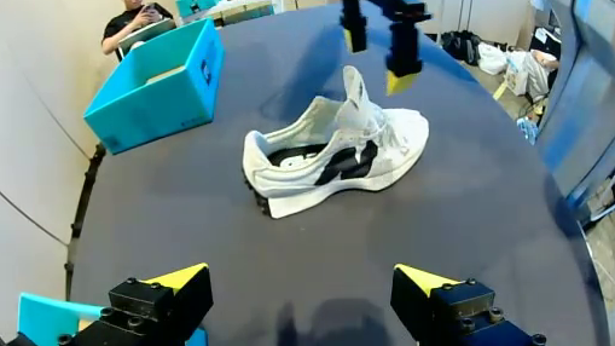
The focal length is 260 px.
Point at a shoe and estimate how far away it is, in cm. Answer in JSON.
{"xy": [336, 148], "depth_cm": 30.8}
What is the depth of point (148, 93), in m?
0.426
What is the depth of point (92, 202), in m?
0.440
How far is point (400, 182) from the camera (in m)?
0.370
